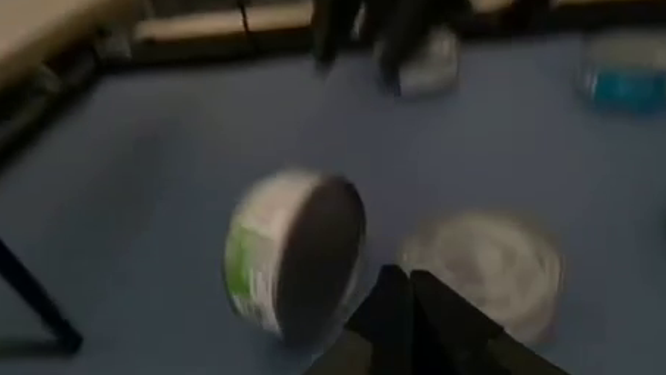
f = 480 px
> Give me the depth of the surface at x=93, y=328. Use centimetres.
Close to 29.3 cm.
> What's the distance between the surface at x=574, y=265 and the surface at x=93, y=328, in centimetres?
They're about 28.8 cm apart.
> Camera-to-surface at x=188, y=278 range, in centimetres?
31.2 cm.
> The surface at x=574, y=265 and the surface at x=521, y=58: which of them is farther from the lens?
the surface at x=521, y=58
> So how far away from us is the surface at x=52, y=261 in this picture, in centimetres?
Estimated at 35.0 cm.
